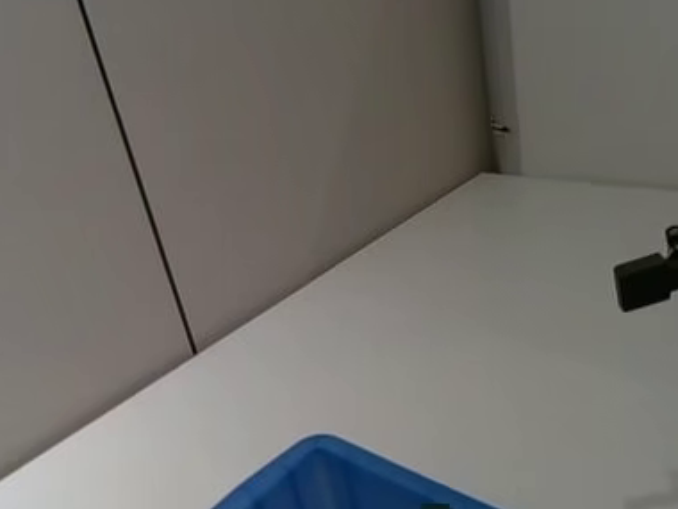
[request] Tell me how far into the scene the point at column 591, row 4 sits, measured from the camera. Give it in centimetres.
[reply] 68.1 cm or so.
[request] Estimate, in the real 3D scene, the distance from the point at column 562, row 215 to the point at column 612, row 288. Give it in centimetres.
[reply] 15.2 cm
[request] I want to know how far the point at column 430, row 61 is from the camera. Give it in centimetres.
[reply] Around 74.5 cm.
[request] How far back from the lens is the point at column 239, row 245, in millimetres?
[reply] It's about 605 mm away.
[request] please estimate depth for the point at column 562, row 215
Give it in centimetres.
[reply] That's 69.6 cm.
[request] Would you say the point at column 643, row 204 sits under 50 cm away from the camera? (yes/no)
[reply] no
